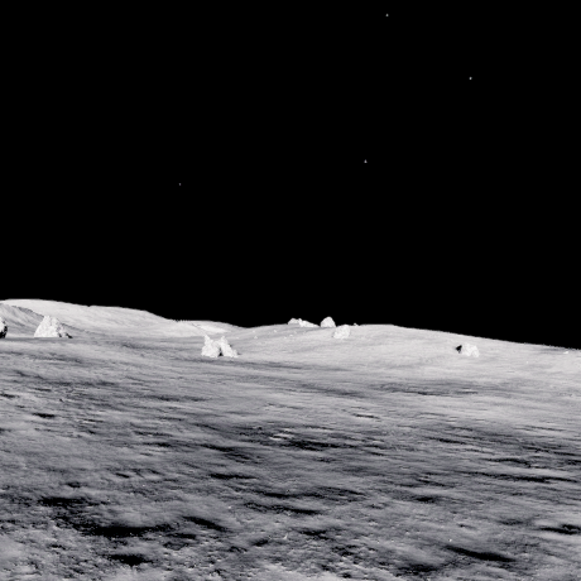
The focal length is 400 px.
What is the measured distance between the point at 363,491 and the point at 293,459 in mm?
3387

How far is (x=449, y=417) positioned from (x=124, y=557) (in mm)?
24223

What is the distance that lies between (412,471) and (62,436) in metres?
12.3

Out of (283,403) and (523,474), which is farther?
(283,403)

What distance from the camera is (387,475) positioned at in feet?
43.5

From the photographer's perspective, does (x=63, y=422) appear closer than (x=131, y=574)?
No

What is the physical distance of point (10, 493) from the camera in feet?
31.7

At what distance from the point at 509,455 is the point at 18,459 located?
18330mm

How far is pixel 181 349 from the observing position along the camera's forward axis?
70.4 meters

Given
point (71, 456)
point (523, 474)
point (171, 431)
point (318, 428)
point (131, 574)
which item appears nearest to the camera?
point (131, 574)

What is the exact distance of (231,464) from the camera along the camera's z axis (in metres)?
13.2

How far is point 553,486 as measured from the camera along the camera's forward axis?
13.5m

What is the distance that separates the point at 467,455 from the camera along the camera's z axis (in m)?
17.0

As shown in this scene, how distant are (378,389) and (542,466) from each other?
76.6ft

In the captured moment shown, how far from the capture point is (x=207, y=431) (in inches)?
691

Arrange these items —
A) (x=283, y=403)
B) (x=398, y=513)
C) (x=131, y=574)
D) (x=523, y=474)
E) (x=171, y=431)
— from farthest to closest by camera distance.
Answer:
(x=283, y=403), (x=171, y=431), (x=523, y=474), (x=398, y=513), (x=131, y=574)

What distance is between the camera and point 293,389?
3466 centimetres

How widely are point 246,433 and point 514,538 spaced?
35.8 ft

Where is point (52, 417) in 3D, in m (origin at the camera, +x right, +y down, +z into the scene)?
(-10.05, 5.42, 17.72)

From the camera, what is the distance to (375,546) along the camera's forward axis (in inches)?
331

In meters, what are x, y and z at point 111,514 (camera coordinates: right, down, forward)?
(-3.78, 4.79, 8.95)

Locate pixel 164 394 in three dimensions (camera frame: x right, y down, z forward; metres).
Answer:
(-8.17, 6.90, 27.08)

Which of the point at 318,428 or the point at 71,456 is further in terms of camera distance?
the point at 318,428
